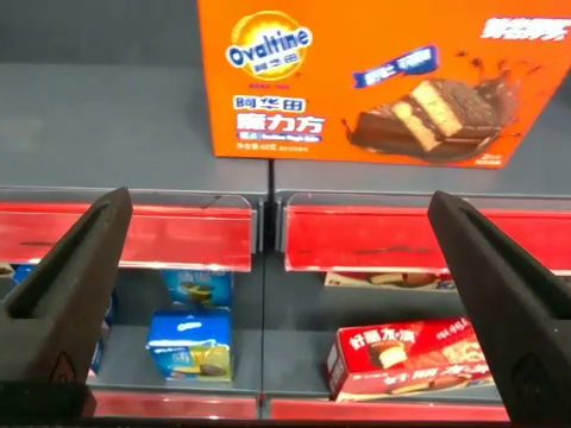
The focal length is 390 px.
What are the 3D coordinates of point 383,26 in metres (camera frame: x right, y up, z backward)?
(0.045, 0.086, -0.183)

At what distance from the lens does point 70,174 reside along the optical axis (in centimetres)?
23.1

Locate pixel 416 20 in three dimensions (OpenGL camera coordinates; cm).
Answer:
(5.9, 8.7, -18.0)

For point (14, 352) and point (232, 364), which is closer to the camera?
point (14, 352)

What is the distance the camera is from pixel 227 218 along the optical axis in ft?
0.740

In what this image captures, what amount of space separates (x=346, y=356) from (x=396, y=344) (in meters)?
0.064

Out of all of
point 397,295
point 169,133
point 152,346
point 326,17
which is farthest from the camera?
point 397,295

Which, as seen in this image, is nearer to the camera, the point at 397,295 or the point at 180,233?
the point at 180,233

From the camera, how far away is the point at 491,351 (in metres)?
0.096

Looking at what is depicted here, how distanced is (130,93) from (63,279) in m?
0.239

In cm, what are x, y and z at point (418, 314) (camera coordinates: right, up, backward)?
(20.3, -15.6, -62.2)

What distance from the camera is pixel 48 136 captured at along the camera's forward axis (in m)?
0.252

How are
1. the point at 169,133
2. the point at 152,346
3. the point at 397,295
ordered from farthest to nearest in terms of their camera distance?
the point at 397,295, the point at 152,346, the point at 169,133

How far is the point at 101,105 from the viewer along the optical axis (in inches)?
10.79

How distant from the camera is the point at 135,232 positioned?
0.227m

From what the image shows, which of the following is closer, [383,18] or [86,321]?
[86,321]

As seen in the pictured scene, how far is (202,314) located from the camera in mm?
473

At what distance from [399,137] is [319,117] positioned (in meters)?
0.049

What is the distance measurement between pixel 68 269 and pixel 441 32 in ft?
0.603

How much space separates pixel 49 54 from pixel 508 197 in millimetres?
360

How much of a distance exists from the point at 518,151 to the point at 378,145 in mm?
97

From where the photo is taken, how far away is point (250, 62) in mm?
196

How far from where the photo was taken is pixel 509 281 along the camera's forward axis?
0.090 meters
